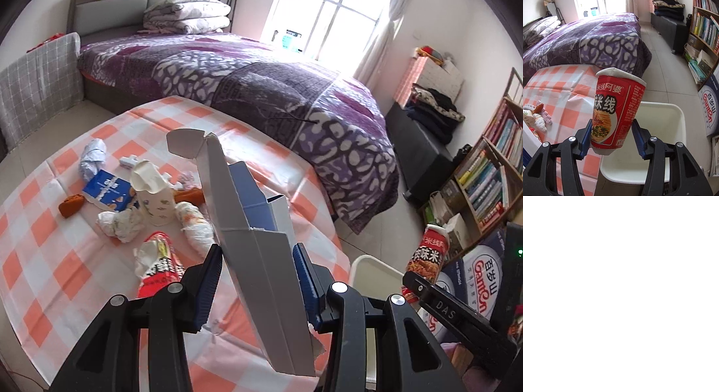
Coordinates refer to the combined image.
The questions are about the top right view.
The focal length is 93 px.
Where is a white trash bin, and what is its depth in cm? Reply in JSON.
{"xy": [670, 135], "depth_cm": 26.4}
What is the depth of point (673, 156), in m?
0.055
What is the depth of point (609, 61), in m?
0.393
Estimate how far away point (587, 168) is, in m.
0.176
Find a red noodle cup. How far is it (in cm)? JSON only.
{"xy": [616, 108], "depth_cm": 8.7}
